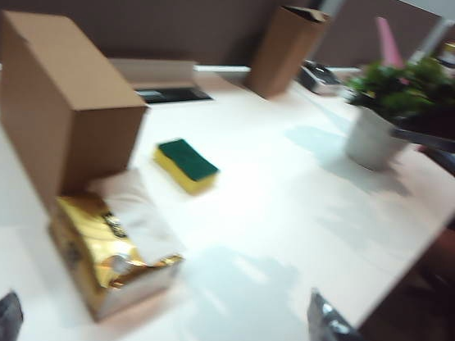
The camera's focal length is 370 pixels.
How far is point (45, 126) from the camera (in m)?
0.432
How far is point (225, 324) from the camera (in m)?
0.445
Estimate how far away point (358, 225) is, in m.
0.727
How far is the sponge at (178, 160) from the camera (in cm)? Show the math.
Physical size ≈ 10.9 cm
Edge pixels: (160, 144), (208, 185)
Size in the image = √((208 - 160)² + (185 - 144)²) = 63 px
Depth = focal length · physical size / size in the image = 370 · 10.9 / 63 = 64.0 cm
